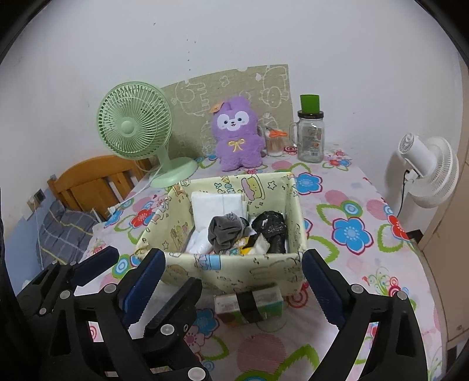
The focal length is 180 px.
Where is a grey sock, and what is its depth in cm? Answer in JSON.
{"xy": [227, 231], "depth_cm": 23.0}
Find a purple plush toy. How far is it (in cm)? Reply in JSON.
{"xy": [237, 135], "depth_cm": 47.0}
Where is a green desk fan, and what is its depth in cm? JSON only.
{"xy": [138, 129], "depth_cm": 36.9}
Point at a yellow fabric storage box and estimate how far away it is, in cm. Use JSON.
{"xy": [232, 268], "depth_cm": 16.8}
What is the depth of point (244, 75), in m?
0.461
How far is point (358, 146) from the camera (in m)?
0.543
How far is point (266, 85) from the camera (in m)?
0.474
